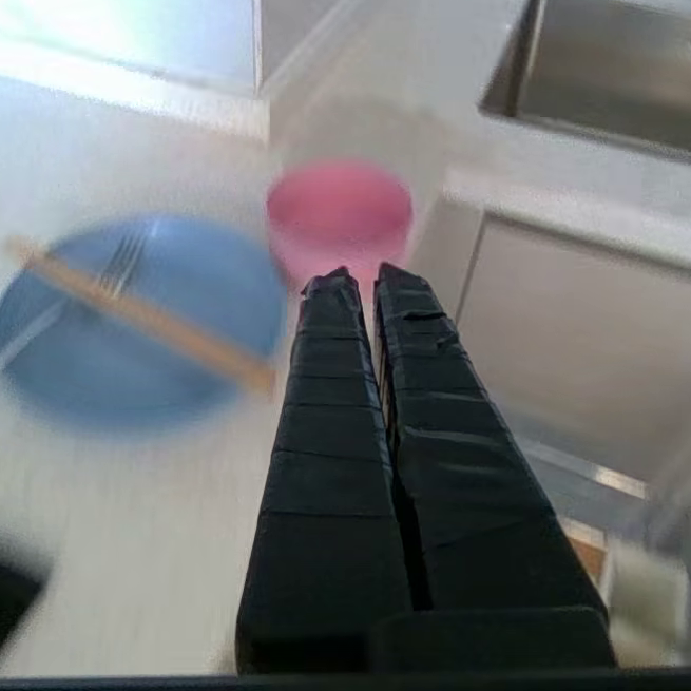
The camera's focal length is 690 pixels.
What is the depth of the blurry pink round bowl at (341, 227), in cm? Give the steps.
Physical span ≈ 11.0 cm
Opposite edges: (266, 215), (408, 238)
Span in pixels = √((408 - 266)² + (238 - 215)²) = 144 px
Distance from the camera = focal length · physical span / span in pixels = 690 · 11.0 / 144 = 52.7 cm
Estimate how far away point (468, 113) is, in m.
0.723
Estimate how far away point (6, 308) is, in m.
0.481
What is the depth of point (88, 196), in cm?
60.8
